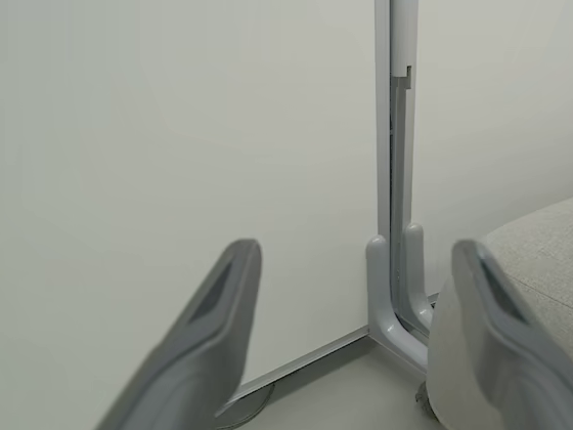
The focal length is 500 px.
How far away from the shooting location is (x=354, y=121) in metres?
0.714

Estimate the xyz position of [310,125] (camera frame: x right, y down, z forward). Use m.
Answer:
(0.034, -0.122, 0.683)

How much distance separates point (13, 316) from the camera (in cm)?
58.1

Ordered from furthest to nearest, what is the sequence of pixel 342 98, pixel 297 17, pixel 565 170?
pixel 565 170 > pixel 342 98 > pixel 297 17

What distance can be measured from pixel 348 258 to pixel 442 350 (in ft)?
0.840

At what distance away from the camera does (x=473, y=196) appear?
893mm

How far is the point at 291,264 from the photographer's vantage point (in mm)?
741

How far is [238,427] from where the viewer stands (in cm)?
79.1

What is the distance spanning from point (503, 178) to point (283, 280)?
1.596ft

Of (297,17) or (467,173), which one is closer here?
(297,17)

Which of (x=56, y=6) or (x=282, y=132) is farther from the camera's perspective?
(x=282, y=132)

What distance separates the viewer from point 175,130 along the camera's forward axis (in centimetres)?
60.1

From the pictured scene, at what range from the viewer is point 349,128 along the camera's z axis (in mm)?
715

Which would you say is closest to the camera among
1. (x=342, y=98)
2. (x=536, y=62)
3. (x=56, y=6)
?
(x=56, y=6)

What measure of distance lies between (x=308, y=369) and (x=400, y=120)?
0.465 m

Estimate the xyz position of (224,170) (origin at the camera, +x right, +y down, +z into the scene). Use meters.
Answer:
(-0.074, -0.055, 0.644)

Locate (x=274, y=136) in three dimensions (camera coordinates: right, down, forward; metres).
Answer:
(-0.013, -0.102, 0.663)

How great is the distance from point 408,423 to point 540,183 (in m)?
0.574

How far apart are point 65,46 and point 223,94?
0.548 ft

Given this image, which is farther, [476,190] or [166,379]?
[476,190]

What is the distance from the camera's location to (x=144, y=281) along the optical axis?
63.9 centimetres

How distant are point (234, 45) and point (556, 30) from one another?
62.6cm

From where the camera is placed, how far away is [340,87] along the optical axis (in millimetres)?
687
